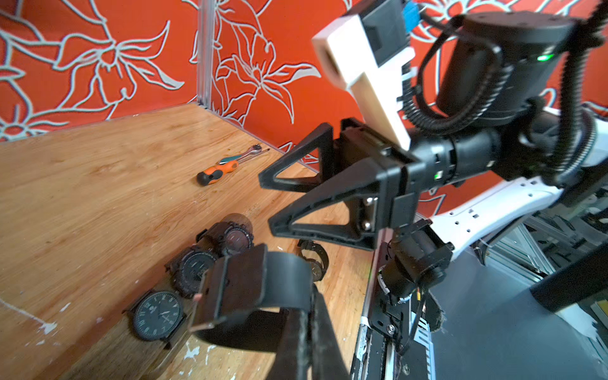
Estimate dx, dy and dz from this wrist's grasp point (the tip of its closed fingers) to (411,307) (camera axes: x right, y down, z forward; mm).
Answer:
(179, 151, 273)

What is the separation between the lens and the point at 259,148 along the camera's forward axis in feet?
1.915

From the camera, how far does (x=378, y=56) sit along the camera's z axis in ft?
0.412

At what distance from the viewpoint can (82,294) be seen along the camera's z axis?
0.266 meters

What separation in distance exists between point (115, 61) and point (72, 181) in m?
0.304

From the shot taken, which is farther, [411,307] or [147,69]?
[147,69]

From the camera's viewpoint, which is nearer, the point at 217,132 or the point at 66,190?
the point at 66,190

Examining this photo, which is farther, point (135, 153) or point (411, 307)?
point (135, 153)

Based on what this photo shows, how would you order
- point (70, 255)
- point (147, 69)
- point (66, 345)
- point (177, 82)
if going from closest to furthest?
1. point (66, 345)
2. point (70, 255)
3. point (147, 69)
4. point (177, 82)

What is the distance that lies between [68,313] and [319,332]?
34.8cm

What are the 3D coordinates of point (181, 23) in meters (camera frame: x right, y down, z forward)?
(-0.347, -0.411, 0.583)

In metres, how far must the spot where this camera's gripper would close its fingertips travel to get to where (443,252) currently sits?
0.286

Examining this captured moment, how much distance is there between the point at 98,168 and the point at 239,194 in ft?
0.836

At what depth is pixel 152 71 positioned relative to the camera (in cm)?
57.8

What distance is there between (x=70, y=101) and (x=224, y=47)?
15.57 inches

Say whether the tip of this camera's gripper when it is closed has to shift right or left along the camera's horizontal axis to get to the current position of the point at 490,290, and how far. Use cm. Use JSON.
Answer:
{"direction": "right", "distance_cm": 41.0}

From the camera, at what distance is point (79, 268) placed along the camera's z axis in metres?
0.282

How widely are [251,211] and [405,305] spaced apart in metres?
0.330

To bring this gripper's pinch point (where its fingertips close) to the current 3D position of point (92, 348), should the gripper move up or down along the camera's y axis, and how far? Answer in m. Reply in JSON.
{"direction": "down", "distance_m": 0.118}

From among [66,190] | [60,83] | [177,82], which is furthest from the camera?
[177,82]

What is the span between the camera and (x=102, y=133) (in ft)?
1.481

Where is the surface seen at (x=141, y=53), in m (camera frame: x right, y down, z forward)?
(-0.419, -0.307, 0.534)

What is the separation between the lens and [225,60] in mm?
673

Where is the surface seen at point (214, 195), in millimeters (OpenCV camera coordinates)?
(-197, 23, 451)

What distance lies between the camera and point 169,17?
21.82 inches

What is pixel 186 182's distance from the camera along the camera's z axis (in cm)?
44.3

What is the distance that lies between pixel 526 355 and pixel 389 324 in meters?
0.303
